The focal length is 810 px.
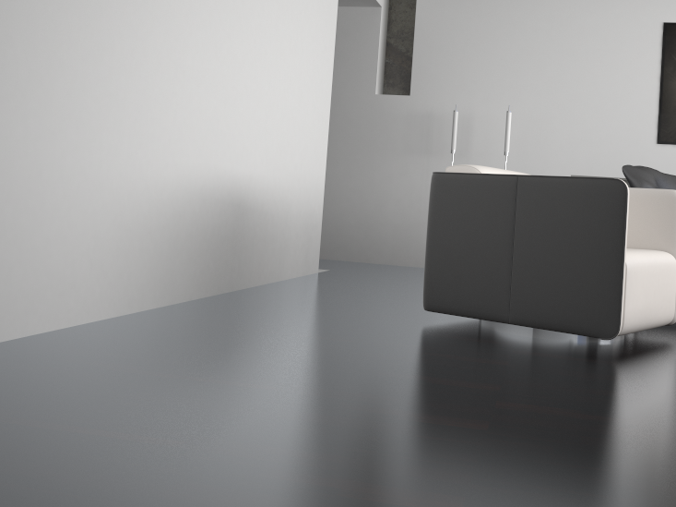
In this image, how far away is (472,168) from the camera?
3.50 m

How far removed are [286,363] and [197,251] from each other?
4.80 feet

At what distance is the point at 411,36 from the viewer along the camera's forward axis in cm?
723

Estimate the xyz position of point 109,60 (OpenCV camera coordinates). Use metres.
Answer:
(-0.83, -0.70, 2.93)

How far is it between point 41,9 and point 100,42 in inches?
13.3

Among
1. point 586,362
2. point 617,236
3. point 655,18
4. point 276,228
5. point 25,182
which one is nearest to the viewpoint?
point 25,182

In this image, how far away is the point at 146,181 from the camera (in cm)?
328

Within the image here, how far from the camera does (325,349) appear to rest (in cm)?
276

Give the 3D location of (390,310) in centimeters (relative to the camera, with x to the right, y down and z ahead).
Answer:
(25, 27, 391)

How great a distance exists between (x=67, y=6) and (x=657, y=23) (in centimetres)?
526

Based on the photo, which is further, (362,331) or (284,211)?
(284,211)

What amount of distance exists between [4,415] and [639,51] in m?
6.02

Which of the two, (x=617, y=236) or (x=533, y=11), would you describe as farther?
(x=533, y=11)

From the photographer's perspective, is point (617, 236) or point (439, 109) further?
point (439, 109)

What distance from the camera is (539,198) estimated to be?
10.6 feet

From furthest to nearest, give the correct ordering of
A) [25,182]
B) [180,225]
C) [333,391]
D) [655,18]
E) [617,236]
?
[655,18], [180,225], [617,236], [25,182], [333,391]

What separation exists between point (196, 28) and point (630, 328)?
2227mm

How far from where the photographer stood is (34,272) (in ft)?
8.71

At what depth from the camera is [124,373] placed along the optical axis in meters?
2.22

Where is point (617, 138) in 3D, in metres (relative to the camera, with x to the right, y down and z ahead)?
(2.31, -0.94, 6.54)

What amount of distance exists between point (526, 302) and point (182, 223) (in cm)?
153

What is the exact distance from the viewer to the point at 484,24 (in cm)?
679

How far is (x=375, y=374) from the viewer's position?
2.41 metres
